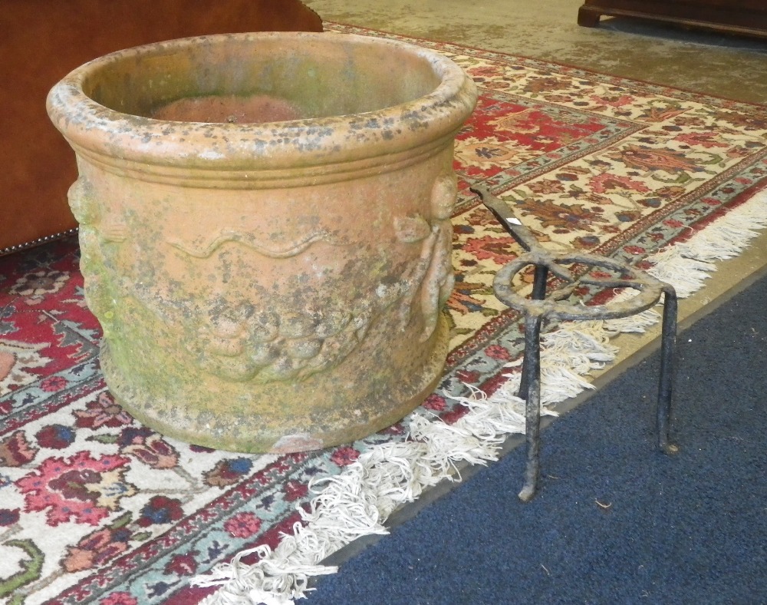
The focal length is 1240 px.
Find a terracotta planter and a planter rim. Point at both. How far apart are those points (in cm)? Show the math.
Terracotta planter: pixel (266, 229), depth ≈ 143.8 cm
Planter rim: pixel (261, 136), depth ≈ 136.5 cm
Difference across the image ≈ 9.9 cm
Depth difference = 143.8 - 136.5 = 7.3 cm
Distance = sqrt(difference across the image^2 + depth difference^2) = sqrt(9.9^2 + 7.3^2) = 12.3 cm
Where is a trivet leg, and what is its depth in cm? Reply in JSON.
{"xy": [531, 404], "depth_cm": 146.7}
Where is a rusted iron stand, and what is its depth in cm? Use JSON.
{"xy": [574, 313], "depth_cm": 141.6}
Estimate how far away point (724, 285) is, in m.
1.992
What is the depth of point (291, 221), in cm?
143.8
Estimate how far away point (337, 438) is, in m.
1.581
